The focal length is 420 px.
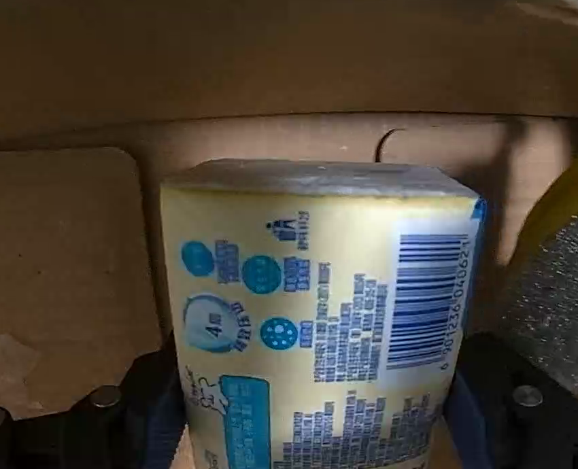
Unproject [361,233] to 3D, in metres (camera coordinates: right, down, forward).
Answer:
(0.013, 0.000, 0.072)

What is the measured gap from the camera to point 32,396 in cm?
14.2

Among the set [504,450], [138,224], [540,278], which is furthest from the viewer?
[138,224]

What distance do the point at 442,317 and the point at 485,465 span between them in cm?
3.2

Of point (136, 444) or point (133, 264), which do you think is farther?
point (133, 264)

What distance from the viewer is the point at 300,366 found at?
81 mm

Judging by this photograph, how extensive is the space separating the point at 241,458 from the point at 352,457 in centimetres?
2.6

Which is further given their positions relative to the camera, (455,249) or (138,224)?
(138,224)

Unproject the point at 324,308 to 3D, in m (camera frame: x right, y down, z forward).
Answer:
(0.007, 0.014, 0.077)

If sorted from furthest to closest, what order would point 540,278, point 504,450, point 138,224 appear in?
point 138,224, point 540,278, point 504,450

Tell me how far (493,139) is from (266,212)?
0.12 metres

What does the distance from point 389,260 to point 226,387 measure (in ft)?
0.14

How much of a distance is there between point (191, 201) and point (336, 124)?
7.6 centimetres

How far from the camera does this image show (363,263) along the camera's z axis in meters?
0.07

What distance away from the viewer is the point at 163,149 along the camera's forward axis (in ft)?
0.42

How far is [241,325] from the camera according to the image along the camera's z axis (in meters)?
0.08

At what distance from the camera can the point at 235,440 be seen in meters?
0.09

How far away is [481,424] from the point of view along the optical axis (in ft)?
0.23

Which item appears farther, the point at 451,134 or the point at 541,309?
the point at 451,134

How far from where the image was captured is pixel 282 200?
71 millimetres

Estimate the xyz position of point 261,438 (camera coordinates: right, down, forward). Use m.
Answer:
(-0.007, 0.046, 0.086)

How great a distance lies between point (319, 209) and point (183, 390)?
51 mm

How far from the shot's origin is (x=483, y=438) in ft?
0.22
